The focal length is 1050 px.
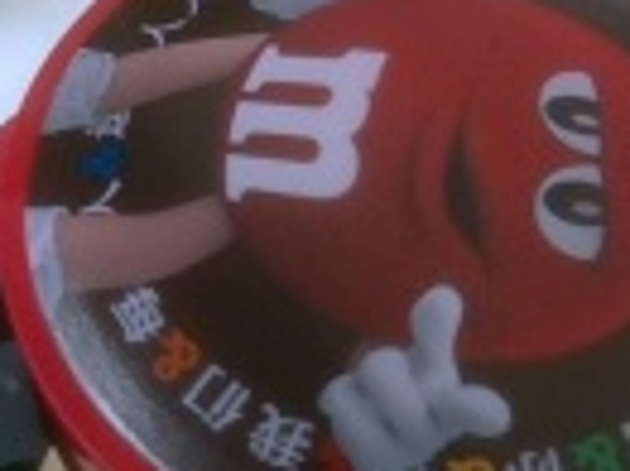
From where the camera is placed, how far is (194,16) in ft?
0.29

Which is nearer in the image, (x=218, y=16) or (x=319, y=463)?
(x=319, y=463)

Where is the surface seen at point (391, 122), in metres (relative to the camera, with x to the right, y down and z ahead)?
(0.006, -0.009, 0.082)

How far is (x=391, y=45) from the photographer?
0.09 meters

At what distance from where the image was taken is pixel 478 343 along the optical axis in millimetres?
73

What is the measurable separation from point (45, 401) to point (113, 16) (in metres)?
0.03

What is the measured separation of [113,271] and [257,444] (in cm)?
1.7

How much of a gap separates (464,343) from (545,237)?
1.1 centimetres

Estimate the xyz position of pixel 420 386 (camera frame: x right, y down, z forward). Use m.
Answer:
(0.007, 0.010, 0.071)

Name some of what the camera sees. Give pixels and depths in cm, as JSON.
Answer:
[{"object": "round candy tub", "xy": [435, 247], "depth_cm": 7.7}]

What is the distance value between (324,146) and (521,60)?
0.061 feet

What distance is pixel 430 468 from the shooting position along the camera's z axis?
0.223ft

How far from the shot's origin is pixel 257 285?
0.07 meters

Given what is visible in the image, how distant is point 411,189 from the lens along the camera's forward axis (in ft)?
0.26

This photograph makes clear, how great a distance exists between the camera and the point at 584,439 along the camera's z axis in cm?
6.9

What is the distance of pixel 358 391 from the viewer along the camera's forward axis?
0.07 metres
